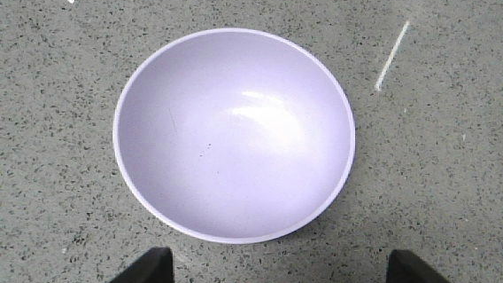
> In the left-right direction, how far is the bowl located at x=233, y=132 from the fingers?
left by 3.1cm
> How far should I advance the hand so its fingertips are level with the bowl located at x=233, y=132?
around 18.4cm
